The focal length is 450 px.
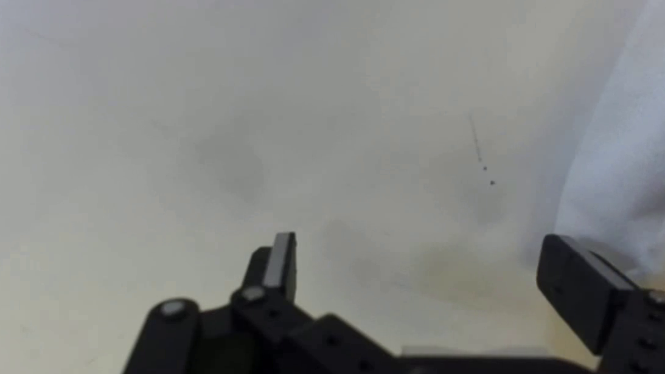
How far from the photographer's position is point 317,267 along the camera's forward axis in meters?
0.198

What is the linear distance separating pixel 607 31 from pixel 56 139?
0.714 feet

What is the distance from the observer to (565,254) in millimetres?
145

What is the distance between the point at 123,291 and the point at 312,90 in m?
0.131

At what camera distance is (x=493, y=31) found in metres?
0.162

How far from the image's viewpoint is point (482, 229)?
0.609 feet

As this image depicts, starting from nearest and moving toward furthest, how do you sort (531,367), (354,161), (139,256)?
(531,367)
(354,161)
(139,256)

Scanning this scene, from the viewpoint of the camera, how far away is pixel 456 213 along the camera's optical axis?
0.185m

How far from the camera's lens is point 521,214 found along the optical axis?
0.597 feet

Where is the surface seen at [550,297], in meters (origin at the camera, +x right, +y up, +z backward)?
(0.076, -0.038, -0.153)

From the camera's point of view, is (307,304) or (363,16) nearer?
(363,16)

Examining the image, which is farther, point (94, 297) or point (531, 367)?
point (94, 297)

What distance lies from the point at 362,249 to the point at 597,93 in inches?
4.26

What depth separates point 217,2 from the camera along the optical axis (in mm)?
167

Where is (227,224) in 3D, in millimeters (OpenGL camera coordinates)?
(-46, -17, -195)

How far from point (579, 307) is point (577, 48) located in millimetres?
91

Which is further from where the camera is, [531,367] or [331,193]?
[331,193]

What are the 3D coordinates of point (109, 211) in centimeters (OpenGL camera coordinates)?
(-9.9, -1.1, -19.8)

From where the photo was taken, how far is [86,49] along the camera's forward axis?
17.6 centimetres

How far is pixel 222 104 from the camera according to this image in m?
0.179

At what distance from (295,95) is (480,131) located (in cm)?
7.3

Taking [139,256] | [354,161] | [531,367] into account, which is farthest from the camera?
[139,256]

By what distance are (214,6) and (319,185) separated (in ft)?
0.257
